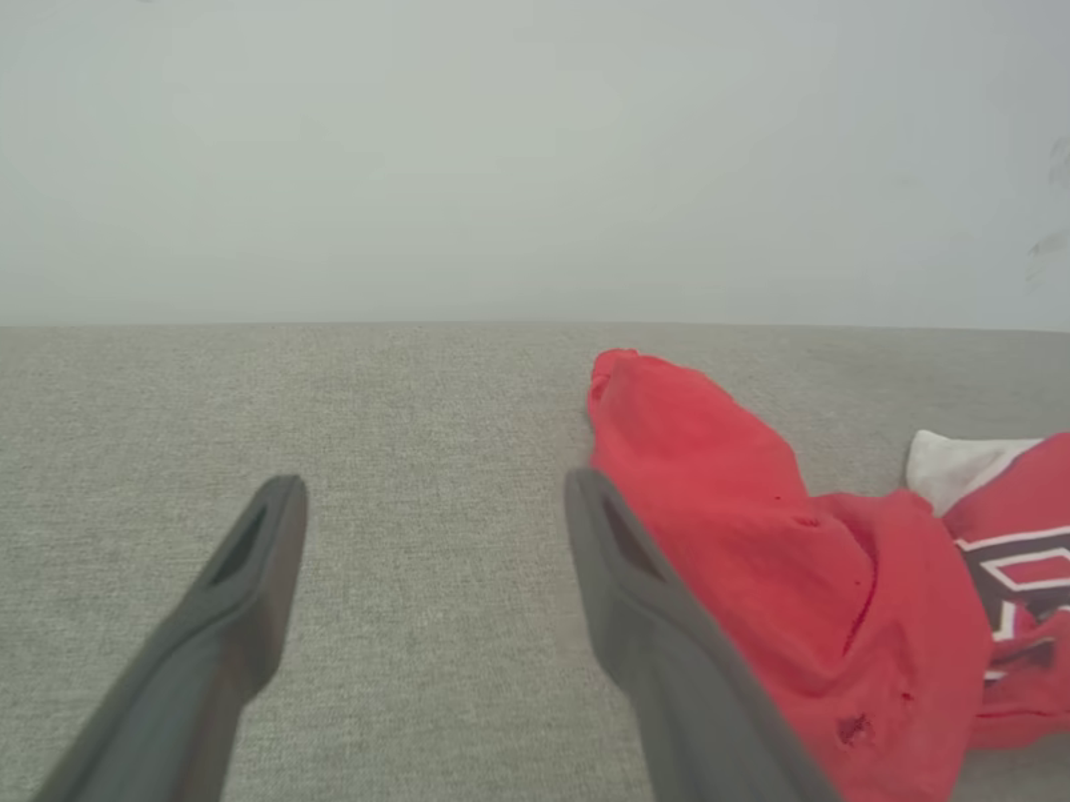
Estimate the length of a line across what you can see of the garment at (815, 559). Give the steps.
Physical size ≈ 15.3 cm
Edge pixels: (668, 362), (962, 756)
Size in pixels = sqrt((962 - 668)^2 + (756 - 362)^2) = 492 px
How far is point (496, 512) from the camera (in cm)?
26.0
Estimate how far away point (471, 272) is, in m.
0.587
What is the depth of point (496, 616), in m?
0.220
